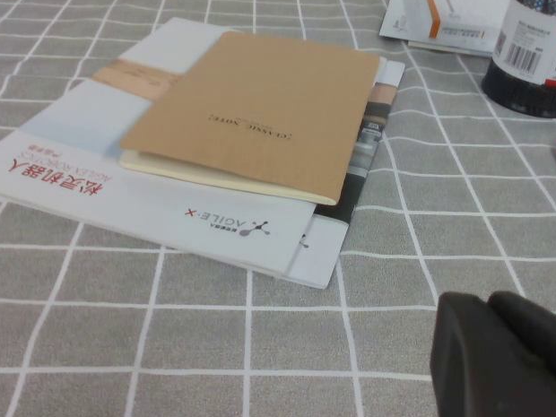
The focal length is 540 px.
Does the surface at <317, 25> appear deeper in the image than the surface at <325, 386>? Yes.
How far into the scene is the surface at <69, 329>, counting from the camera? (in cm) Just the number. 25.8
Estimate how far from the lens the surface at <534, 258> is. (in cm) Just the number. 31.3
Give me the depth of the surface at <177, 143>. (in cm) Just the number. 35.0
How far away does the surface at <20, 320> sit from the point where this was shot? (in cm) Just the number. 26.1
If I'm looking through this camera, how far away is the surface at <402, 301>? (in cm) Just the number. 28.2
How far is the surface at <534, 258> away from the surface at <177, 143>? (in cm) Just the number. 22.5
